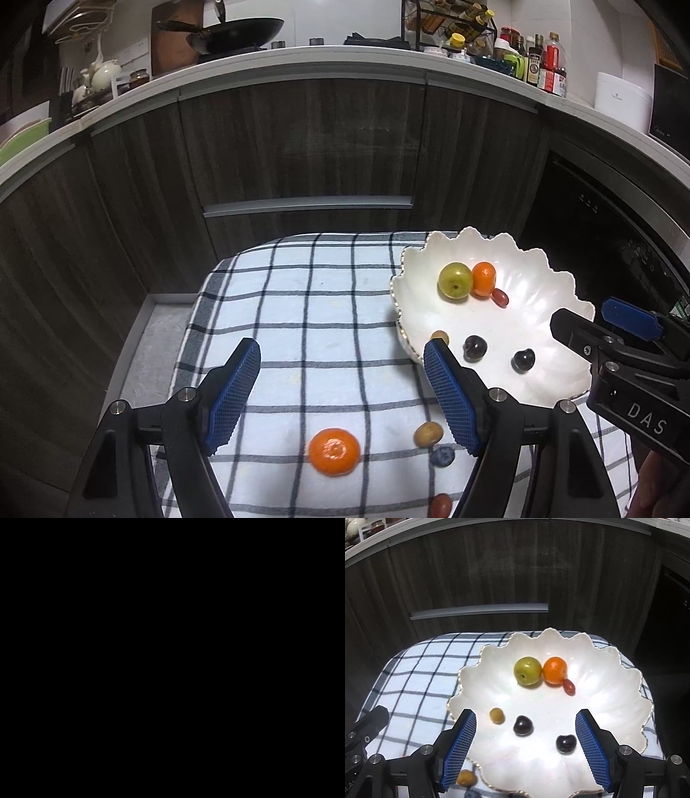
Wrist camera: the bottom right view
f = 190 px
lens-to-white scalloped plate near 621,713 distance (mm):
248
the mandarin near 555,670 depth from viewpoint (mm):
305
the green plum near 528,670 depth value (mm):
305
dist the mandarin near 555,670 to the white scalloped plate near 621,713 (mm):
127
